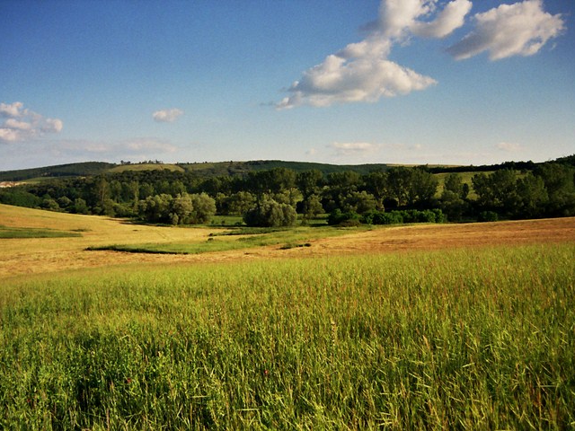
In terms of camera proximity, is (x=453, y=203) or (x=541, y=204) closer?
(x=541, y=204)

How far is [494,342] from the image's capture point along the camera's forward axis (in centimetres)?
374

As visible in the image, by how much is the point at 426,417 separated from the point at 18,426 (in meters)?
4.21

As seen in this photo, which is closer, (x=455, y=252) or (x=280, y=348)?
(x=280, y=348)

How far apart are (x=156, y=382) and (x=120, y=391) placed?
590mm

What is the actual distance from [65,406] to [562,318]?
662 cm

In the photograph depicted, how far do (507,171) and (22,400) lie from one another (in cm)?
8259

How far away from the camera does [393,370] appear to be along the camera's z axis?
3.39 metres

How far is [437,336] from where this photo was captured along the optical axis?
4389 mm

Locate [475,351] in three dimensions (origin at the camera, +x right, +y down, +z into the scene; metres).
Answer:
(2.03, 1.47, 3.57)

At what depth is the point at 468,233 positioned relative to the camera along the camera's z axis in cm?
3339

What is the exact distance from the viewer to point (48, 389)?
14.6ft

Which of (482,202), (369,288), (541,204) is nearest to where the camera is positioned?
(369,288)

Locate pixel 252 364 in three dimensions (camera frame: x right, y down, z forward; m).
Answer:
(-0.46, 1.94, 4.38)

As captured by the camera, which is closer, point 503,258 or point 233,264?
point 503,258

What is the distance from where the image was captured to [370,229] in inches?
2200

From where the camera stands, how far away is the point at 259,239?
47351 mm

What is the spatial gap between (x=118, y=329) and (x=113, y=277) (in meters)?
11.5

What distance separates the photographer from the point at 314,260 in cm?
1723

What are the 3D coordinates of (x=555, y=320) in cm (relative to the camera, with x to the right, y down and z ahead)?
(384, 150, 473)

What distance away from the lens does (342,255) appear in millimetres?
21084

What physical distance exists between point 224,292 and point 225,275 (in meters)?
3.95

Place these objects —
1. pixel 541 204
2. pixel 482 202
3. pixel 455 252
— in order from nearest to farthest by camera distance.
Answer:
pixel 455 252 → pixel 541 204 → pixel 482 202
